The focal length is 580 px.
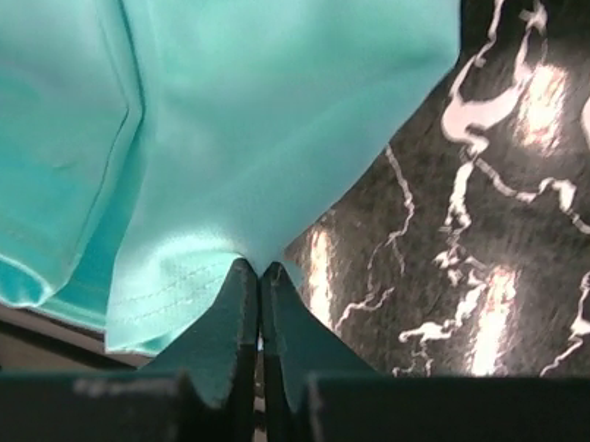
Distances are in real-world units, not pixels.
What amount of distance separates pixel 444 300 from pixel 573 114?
0.09 m

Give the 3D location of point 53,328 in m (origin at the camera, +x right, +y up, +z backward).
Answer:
(-0.163, -0.072, -0.381)

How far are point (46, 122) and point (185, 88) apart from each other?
57mm

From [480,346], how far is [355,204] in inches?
3.16

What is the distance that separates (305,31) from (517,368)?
0.16 meters

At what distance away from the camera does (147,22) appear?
19.8 centimetres

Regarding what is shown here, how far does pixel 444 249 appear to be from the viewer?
0.22 metres

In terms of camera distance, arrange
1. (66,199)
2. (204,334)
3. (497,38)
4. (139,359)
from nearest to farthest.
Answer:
(204,334), (497,38), (66,199), (139,359)

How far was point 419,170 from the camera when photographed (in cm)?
20.1

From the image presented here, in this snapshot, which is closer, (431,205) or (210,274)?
(210,274)

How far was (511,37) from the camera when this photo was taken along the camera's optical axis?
0.16 meters

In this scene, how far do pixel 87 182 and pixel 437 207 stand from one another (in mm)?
127

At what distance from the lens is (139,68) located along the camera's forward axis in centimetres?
21.1

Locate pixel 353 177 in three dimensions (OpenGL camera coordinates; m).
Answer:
(0.017, 0.013, -0.174)

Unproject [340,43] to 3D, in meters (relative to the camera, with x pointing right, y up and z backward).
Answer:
(0.014, 0.055, -0.177)

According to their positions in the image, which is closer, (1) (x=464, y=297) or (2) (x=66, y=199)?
(2) (x=66, y=199)

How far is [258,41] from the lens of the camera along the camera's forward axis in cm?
18.8

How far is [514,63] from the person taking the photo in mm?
168

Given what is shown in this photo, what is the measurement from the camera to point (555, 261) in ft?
0.67

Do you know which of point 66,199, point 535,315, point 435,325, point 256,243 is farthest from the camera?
point 435,325

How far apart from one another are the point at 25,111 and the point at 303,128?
0.377ft

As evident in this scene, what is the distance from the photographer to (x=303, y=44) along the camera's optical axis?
7.18 inches

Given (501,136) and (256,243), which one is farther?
(501,136)
